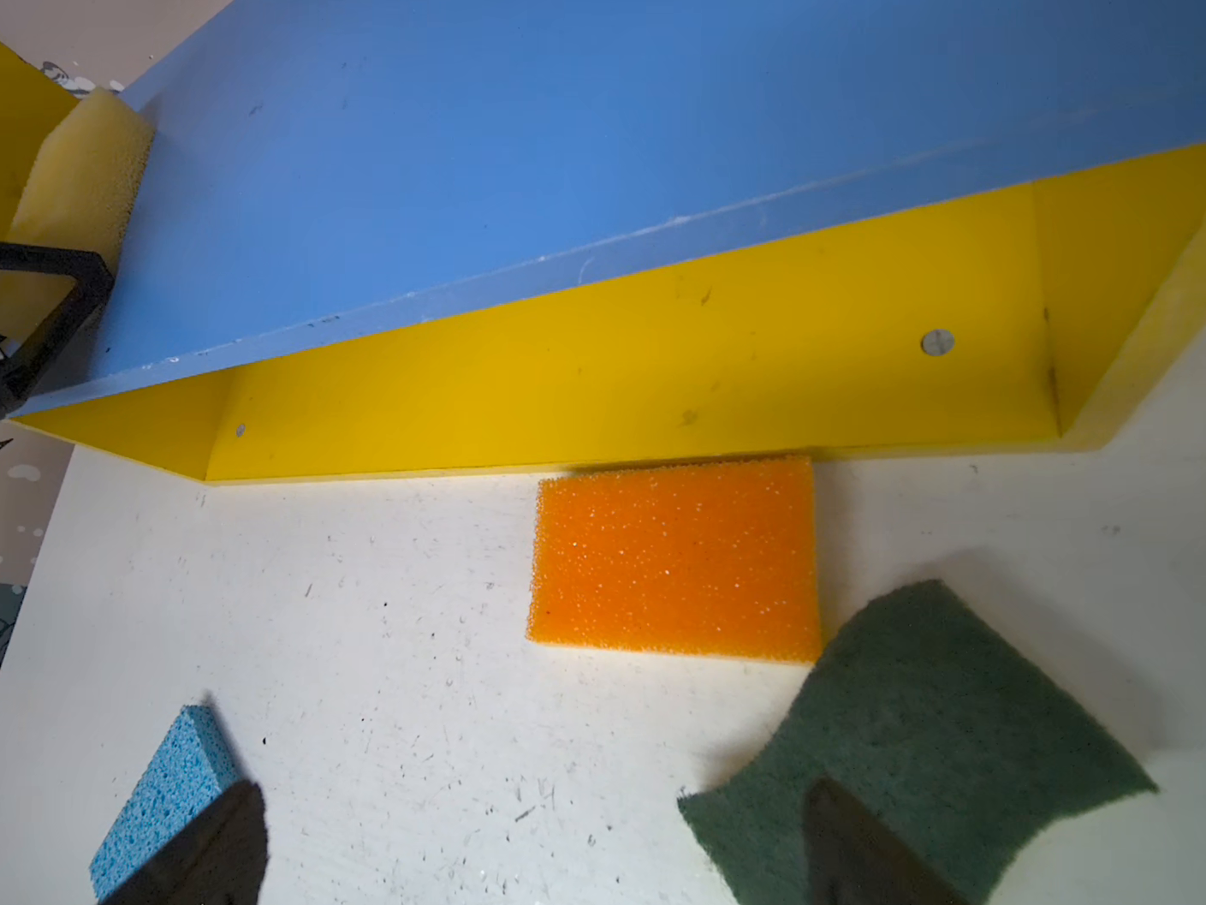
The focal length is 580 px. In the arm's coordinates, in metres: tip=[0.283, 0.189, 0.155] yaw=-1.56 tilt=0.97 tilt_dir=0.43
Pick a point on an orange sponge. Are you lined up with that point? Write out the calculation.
Orange sponge: at (674, 561)
Spot straight below the gripper: (722, 774)
Error right in the image: about -0.010 m
Error up in the image: about 0.070 m
Image right, in the arm's axes = (cos(yaw), sin(yaw)) = (cos(-1.56), sin(-1.56)) = (0.011, -1.000)
Image up, in the arm's axes = (-sin(yaw), cos(yaw)) = (1.000, 0.011)
Move = error right * image right + error up * image up = -0.010 * (0.011, -1.000) + 0.070 * (1.000, 0.011) = (0.070, 0.011) m
New position = tip + move = (0.283, 0.189) + (0.070, 0.011) = (0.353, 0.200) m
Length of the move = sqrt(0.070^2 + 0.011^2) = 0.071 m
Lined up (within 0.02 m)? 0.071 >= 0.02, so no
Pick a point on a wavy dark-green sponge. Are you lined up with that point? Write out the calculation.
Wavy dark-green sponge: at (942, 719)
Spot straight below the gripper: (722, 774)
Error right in the image: about 0.065 m
Error up in the image: about 0.016 m
Image right, in the arm's axes = (cos(yaw), sin(yaw)) = (cos(-1.56), sin(-1.56)) = (0.011, -1.000)
Image up, in the arm's axes = (-sin(yaw), cos(yaw)) = (1.000, 0.011)
Move = error right * image right + error up * image up = 0.065 * (0.011, -1.000) + 0.016 * (1.000, 0.011) = (0.017, -0.065) m
New position = tip + move = (0.283, 0.189) + (0.017, -0.065) = (0.300, 0.124) m
Length of the move = sqrt(0.017^2 + (-0.065)^2) = 0.067 m
Lined up (within 0.02 m)? 0.067 >= 0.02, so no
